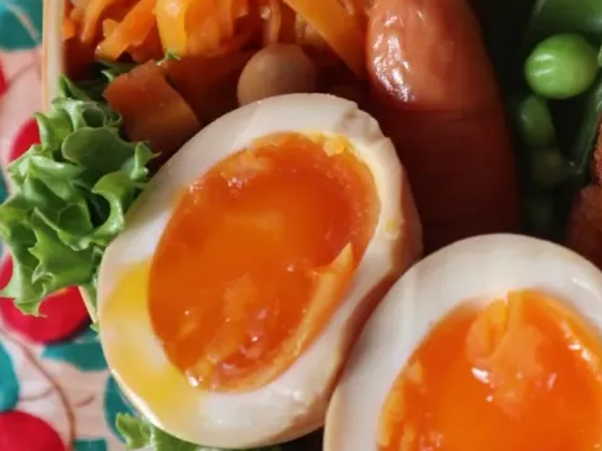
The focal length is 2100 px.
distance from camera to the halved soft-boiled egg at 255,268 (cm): 25.1
